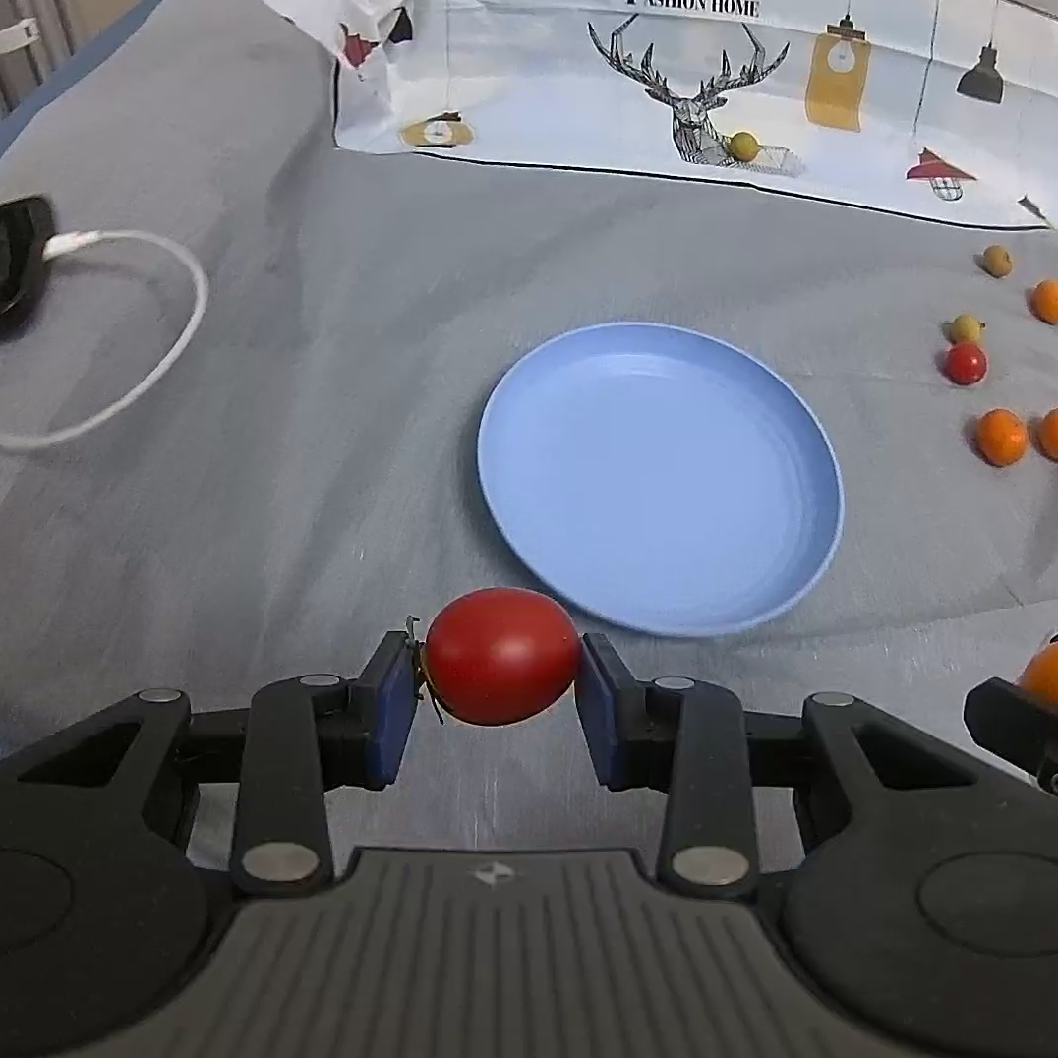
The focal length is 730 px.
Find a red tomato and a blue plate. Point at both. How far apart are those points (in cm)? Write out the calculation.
Red tomato: pixel (501, 651), depth ≈ 13.0 cm
Blue plate: pixel (655, 474), depth ≈ 38.6 cm
Gap across the image ≈ 8.8 cm
Depth gap = 38.6 - 13.0 = 25.6 cm
Straight-line distance = sqrt(gap across the image^2 + depth gap^2) = sqrt(8.8^2 + 25.6^2) = 27.1 cm
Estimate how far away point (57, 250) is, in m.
0.241
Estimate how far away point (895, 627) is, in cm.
33.8
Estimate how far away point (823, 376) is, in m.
0.441
